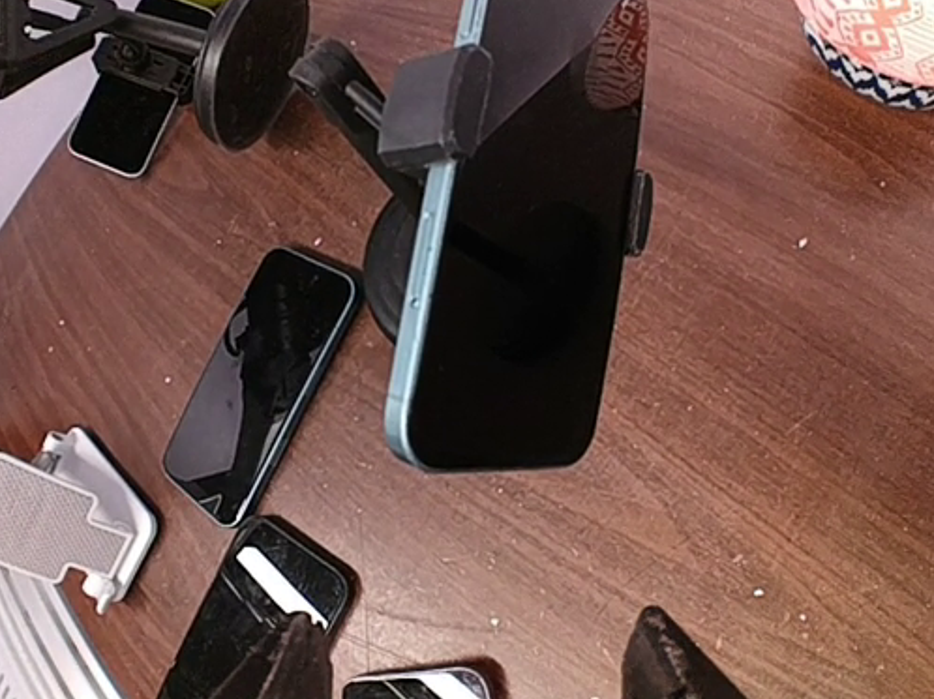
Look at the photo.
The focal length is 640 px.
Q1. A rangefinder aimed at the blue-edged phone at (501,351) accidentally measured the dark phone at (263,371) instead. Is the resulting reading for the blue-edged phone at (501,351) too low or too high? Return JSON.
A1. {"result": "too high"}

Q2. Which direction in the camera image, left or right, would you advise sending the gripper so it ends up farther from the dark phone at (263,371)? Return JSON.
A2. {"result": "right"}

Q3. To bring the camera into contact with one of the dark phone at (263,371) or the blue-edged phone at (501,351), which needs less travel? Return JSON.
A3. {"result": "the blue-edged phone"}

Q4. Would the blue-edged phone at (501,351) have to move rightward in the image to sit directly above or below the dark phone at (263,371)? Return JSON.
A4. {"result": "no"}

